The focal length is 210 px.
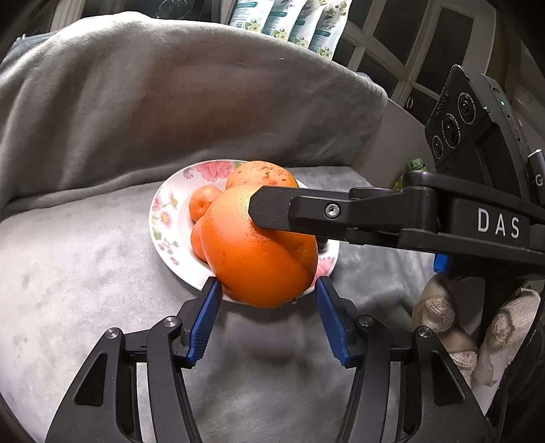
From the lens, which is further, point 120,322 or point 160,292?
point 160,292

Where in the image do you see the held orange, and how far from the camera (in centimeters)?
(258, 252), 9.8 centimeters

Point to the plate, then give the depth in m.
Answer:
(166,218), 0.165 m

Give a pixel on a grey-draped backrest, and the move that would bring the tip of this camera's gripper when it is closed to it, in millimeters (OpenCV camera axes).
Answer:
[170,102], offset (-102, -163, 41)

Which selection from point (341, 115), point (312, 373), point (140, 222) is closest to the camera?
point (312, 373)

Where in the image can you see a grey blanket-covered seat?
[85, 273]

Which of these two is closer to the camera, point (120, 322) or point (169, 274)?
point (120, 322)

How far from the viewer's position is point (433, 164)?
0.709 m

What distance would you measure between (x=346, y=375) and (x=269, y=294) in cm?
10.6

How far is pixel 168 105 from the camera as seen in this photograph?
0.570ft

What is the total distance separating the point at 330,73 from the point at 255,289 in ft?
0.987

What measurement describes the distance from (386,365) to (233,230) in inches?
3.50

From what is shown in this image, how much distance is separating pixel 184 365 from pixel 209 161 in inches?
8.30

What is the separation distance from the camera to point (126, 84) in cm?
13.1

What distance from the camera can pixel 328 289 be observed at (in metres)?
0.103

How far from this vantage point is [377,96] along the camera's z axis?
0.982ft

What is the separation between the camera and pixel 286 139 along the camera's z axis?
0.294 metres

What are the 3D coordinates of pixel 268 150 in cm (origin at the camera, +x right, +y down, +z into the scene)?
(0.0, -11.2, 29.5)

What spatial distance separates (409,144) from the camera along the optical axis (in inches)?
19.95

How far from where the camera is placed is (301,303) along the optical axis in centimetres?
16.9

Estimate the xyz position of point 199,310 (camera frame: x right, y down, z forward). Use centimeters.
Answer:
(-3.1, 3.8, 8.6)
